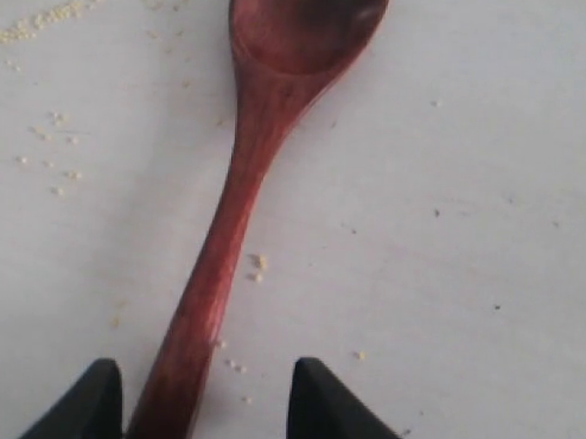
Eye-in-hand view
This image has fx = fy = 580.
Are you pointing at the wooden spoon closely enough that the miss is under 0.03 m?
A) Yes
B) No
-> B
